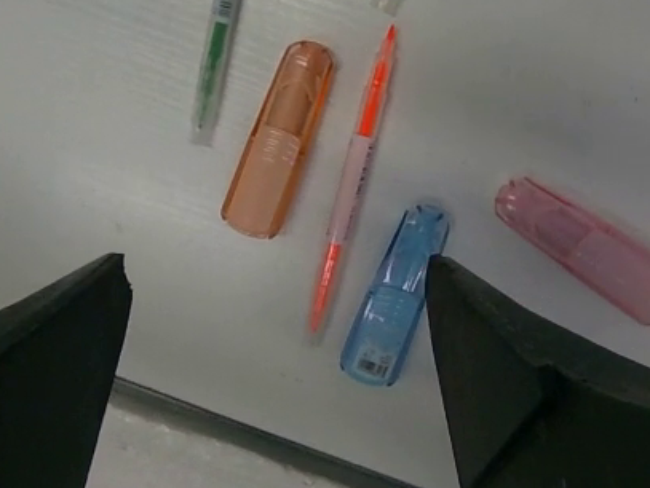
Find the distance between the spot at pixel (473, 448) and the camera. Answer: 4 in.
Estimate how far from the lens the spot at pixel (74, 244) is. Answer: 11 in.
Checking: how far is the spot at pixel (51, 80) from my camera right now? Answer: 10 in.
